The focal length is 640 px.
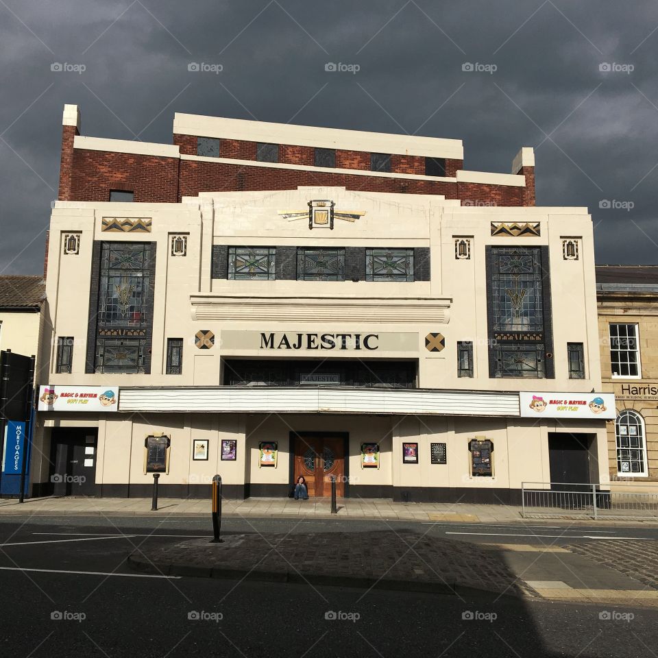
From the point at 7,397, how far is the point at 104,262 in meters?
6.25

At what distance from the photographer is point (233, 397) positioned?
23.1 meters

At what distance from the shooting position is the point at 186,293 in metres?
24.6

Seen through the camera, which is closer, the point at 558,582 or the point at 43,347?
the point at 558,582

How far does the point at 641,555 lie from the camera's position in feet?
40.8

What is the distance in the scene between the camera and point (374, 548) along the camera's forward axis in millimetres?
11828

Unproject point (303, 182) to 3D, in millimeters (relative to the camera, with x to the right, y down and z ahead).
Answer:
(-1315, -7488, 32875)

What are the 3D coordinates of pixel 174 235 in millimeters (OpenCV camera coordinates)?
(-6007, -3636, 24969)

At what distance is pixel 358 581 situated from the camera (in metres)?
9.45

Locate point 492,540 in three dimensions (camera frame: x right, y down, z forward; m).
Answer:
(3.71, 4.80, 14.59)

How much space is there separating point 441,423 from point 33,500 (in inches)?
585

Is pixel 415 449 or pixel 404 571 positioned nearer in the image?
pixel 404 571

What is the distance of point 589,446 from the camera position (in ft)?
79.4

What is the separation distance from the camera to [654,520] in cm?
1983

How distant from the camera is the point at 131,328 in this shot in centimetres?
2459

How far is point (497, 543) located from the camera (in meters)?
14.1

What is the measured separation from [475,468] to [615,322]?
9.24 m

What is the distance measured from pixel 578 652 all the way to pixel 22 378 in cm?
2120

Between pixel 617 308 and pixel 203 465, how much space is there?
712 inches

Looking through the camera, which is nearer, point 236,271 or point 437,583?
point 437,583

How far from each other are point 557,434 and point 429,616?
58.6ft
